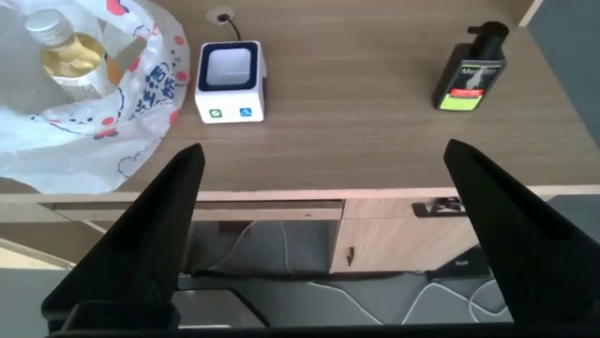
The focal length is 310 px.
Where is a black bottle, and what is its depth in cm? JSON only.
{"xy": [472, 72], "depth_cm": 40.2}
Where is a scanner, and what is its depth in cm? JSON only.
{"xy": [231, 84], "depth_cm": 43.7}
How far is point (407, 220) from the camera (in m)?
0.563
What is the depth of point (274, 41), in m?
0.570
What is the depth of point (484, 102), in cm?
48.4
